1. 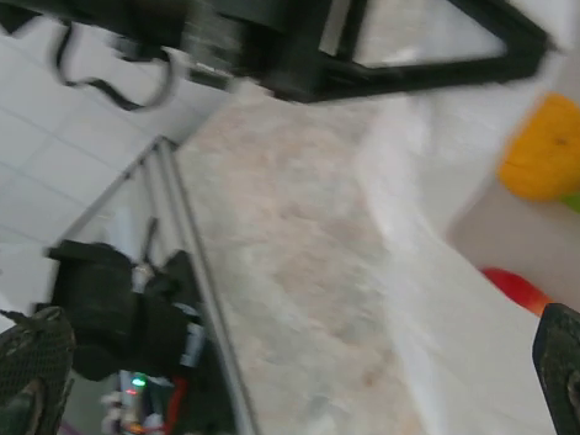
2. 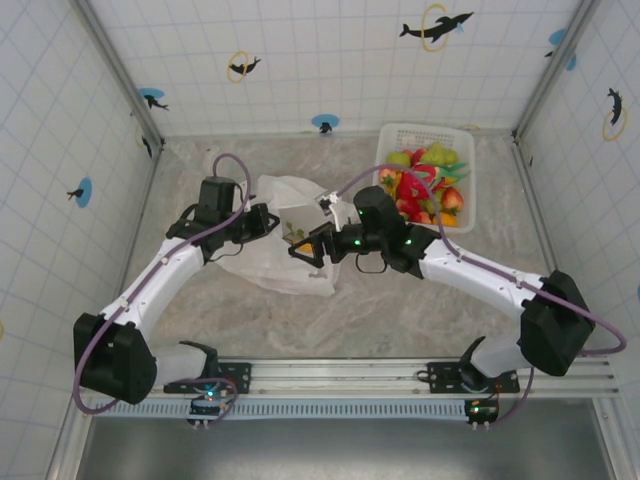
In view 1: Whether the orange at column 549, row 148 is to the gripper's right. Yes
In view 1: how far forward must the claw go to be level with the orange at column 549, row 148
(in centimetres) 19.1
